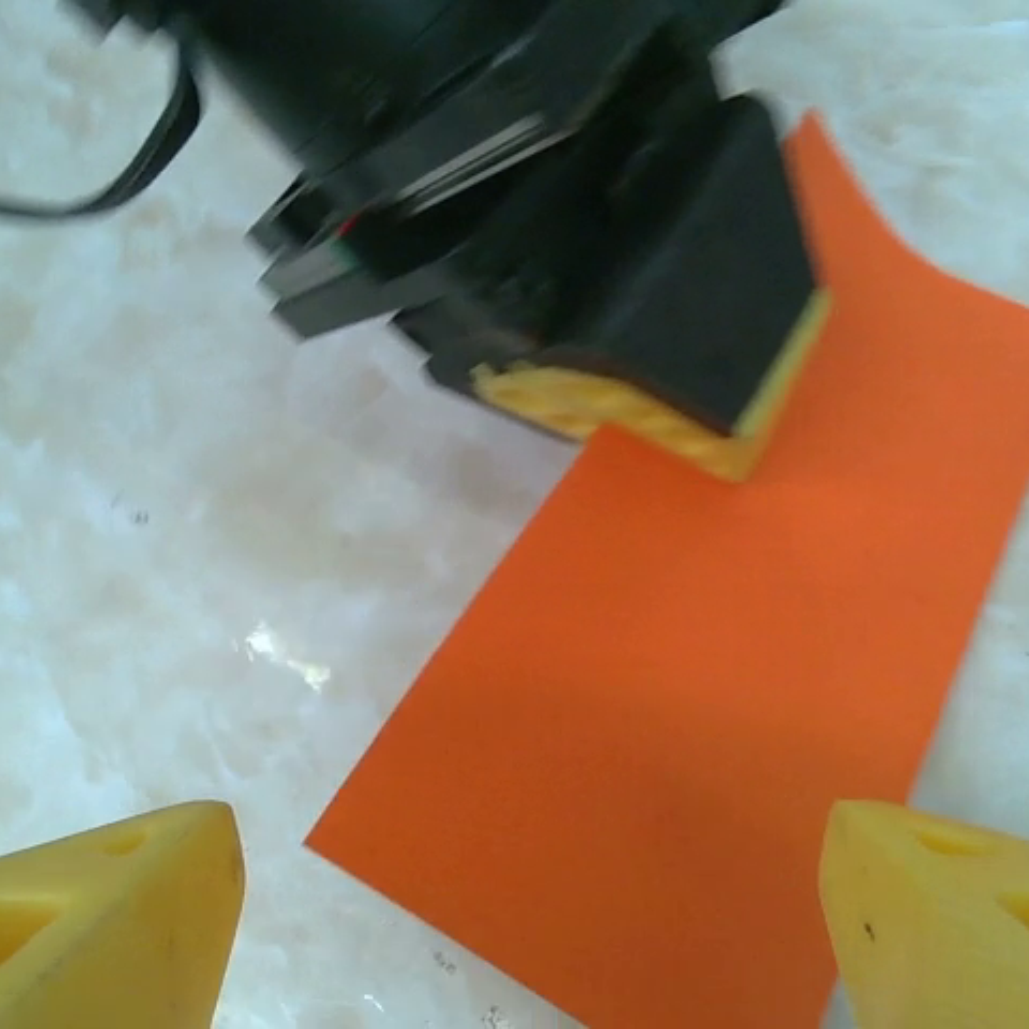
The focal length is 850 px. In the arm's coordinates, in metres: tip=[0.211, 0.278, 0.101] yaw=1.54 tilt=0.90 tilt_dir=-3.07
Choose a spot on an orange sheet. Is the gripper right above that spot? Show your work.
Orange sheet: pixel (695, 659)
Where the gripper would land: (582, 879)
Offset right in the image ≈ 0.026 m
Offset up in the image ≈ 0.045 m
Image right, in the arm's axes = (cos(yaw), sin(yaw)) = (cos(1.54), sin(1.54)) = (0.031, 1.000)
Image up, in the arm's axes = (-sin(yaw), cos(yaw)) = (-1.000, 0.031)
Move = offset right * image right + offset up * image up = 0.026 * (0.031, 1.000) + 0.045 * (-1.000, 0.031) = (-0.044, 0.027) m
New position = tip + move = (0.211, 0.278) + (-0.044, 0.027) = (0.167, 0.305) m
Distance to move = sqrt((-0.044)^2 + 0.027^2) = 0.052 m
Lined up (within 0.02 m)? 0.052 >= 0.02, so no
